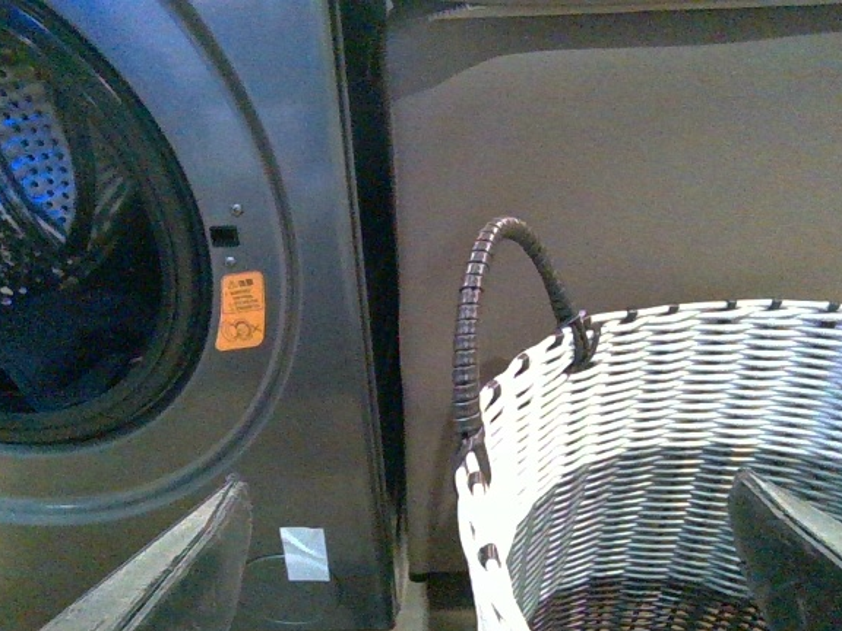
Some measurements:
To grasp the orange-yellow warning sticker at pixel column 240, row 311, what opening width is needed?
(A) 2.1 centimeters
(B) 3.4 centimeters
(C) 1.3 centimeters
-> B
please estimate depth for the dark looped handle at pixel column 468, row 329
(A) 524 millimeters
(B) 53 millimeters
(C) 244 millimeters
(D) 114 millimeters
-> C
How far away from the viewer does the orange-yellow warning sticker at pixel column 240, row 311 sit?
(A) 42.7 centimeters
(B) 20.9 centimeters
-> A
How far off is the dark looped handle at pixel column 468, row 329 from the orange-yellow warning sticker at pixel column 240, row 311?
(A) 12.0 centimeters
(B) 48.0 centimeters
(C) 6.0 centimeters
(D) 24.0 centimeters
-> D
